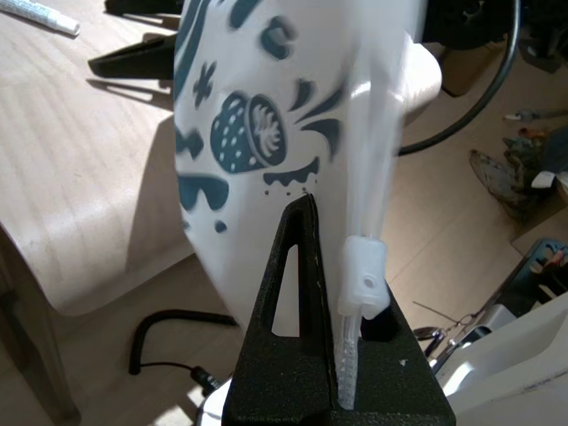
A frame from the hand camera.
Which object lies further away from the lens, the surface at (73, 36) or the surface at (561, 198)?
surface at (561, 198)
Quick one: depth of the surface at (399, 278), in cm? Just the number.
128.0
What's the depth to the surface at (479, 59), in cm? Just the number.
190.6
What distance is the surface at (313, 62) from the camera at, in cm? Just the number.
12.2
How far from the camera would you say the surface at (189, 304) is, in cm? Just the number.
98.1
